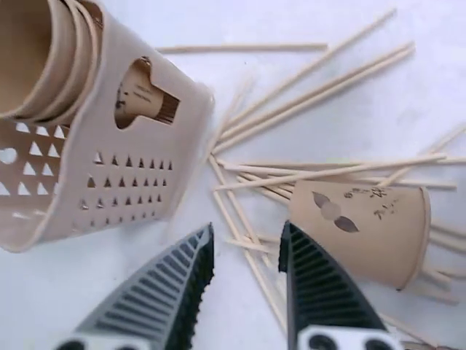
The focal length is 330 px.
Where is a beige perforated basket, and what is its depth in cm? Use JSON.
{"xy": [92, 175], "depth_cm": 20.8}
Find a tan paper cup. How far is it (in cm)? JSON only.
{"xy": [38, 36], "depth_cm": 20.7}
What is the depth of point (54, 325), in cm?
38.4
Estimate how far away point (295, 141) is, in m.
0.30
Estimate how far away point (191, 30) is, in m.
0.34
